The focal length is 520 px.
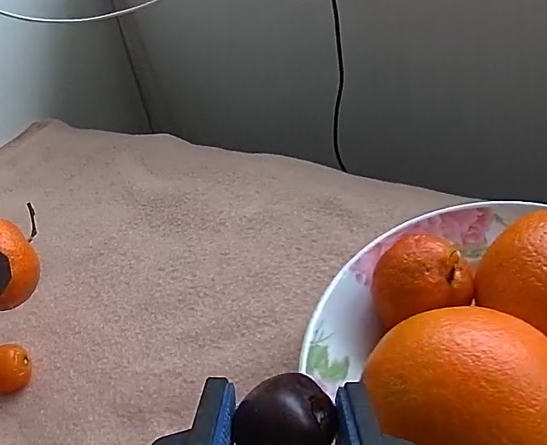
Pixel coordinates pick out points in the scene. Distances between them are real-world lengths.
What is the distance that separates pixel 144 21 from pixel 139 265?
1.129 ft

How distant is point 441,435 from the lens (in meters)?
0.122

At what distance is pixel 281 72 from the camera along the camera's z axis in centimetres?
46.6

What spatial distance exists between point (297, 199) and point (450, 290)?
14.0 cm

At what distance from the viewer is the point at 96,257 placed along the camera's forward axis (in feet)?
0.986

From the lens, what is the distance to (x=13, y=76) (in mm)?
442

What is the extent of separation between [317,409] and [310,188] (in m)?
0.214

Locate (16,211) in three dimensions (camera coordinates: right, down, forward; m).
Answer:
(-0.196, -0.011, 0.359)

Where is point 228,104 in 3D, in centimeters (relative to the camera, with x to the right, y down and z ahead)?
(-4.7, -12.3, 52.8)

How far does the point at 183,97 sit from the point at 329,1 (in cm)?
22.2

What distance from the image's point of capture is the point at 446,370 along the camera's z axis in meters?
0.127

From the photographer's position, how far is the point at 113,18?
1.753 ft

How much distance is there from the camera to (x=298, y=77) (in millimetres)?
458

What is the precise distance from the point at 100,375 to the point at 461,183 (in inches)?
13.41

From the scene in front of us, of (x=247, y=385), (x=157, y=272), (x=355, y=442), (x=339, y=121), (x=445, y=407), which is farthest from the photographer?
(x=339, y=121)

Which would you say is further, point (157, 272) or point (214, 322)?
point (157, 272)

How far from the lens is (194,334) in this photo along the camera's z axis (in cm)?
24.2

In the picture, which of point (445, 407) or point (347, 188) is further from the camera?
point (347, 188)

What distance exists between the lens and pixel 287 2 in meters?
0.417

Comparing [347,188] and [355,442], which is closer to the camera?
[355,442]

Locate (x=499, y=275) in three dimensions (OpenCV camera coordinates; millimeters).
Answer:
(83, 18, 176)

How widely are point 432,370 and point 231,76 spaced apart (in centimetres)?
42.5

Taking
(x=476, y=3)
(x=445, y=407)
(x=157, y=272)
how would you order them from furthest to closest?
(x=476, y=3), (x=157, y=272), (x=445, y=407)
